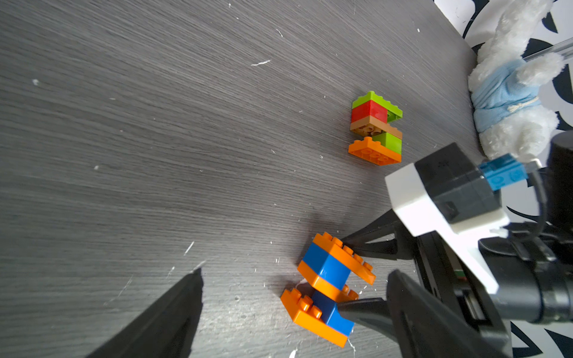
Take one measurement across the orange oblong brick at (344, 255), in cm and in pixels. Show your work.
Physical size ≈ 7.1 cm
Endpoints: (316, 234), (375, 278)
Size in pixels = √((375 - 316)² + (278 - 234)²) = 74 px
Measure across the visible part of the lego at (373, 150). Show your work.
Physical size ≈ 6.4 cm
Endpoints: (354, 142), (400, 162)
Size in pixels = √((400 - 354)² + (162 - 142)²) = 50 px
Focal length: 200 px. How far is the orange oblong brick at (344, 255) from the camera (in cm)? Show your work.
Distance = focal length × physical size / size in pixels = 200 × 7.1 / 74 = 19.2 cm
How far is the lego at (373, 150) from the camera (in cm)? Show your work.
Distance = focal length × physical size / size in pixels = 200 × 6.4 / 50 = 25.6 cm
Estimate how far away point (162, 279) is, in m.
0.146
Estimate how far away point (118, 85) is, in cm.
14.5
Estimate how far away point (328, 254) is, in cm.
17.6
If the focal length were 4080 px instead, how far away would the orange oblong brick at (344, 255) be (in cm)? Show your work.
Distance = focal length × physical size / size in pixels = 4080 × 7.1 / 74 = 391.5 cm
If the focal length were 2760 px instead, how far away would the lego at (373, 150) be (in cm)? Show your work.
Distance = focal length × physical size / size in pixels = 2760 × 6.4 / 50 = 353.3 cm
